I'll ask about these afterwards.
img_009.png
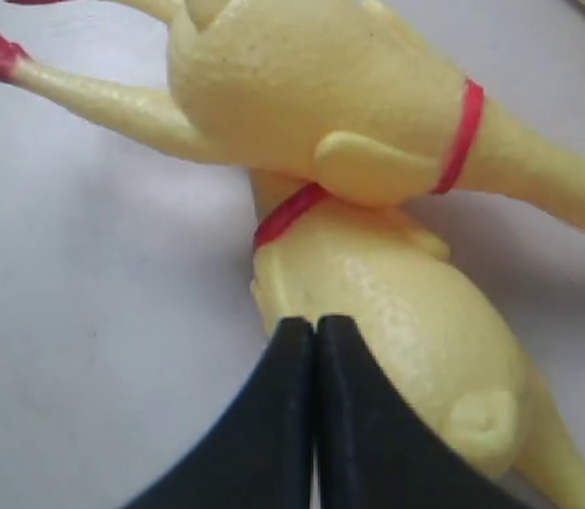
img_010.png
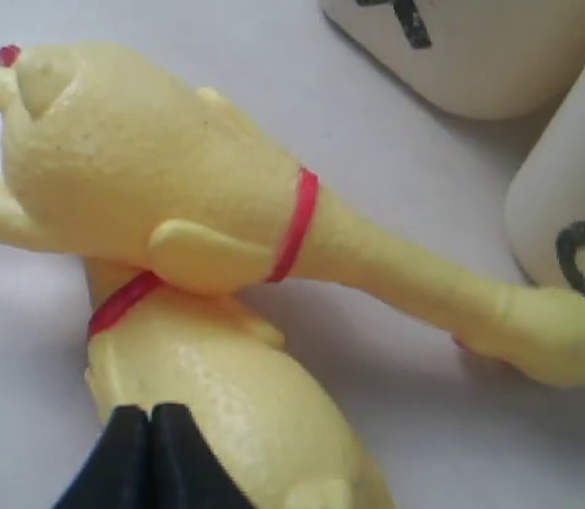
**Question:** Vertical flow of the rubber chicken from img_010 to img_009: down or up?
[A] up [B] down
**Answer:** [A]

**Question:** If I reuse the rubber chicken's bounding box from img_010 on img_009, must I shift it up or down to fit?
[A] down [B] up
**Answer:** [B]

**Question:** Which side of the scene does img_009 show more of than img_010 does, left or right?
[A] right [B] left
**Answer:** [B]

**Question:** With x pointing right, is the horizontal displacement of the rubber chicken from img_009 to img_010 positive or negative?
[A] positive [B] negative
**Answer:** [B]

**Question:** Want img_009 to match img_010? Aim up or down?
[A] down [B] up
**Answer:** [B]

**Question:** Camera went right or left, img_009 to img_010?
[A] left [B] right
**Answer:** [B]

